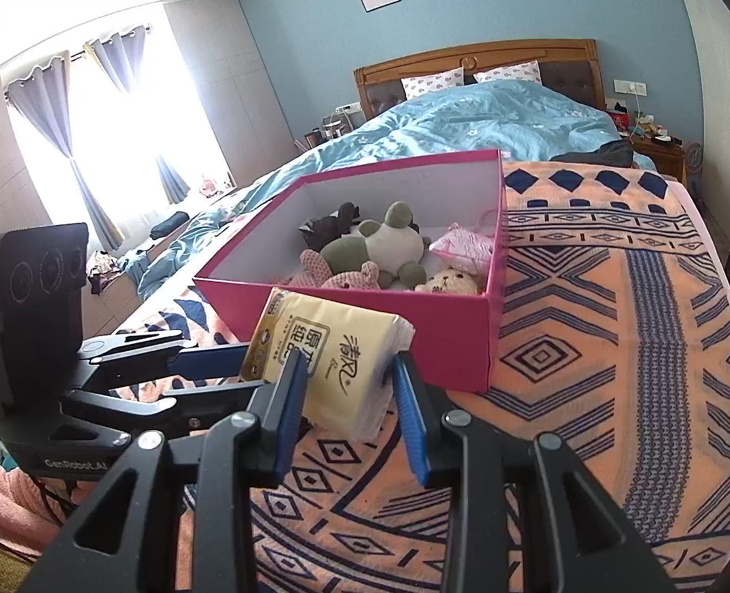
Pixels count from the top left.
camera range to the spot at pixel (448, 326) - 19 cm
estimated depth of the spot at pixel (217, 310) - 32 cm
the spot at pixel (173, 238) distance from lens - 198 cm
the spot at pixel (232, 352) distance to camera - 16 cm
